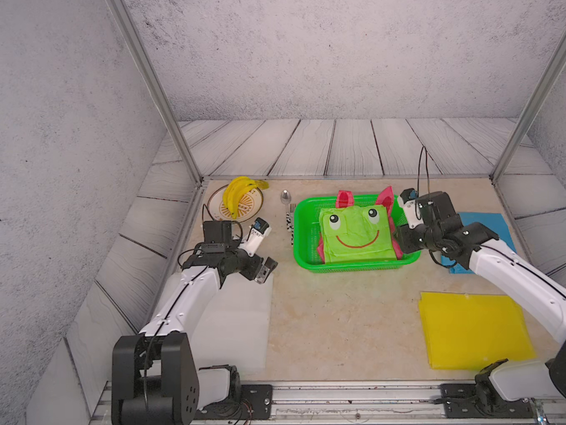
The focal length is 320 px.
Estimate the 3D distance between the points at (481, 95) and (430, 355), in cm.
79.2
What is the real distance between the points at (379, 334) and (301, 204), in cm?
45.4
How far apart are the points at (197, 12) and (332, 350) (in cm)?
95.7
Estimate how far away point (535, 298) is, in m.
0.472
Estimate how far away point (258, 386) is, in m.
0.765
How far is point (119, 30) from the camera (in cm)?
82.7
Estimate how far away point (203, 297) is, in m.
0.555
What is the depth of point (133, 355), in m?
0.416
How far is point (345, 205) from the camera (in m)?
1.046
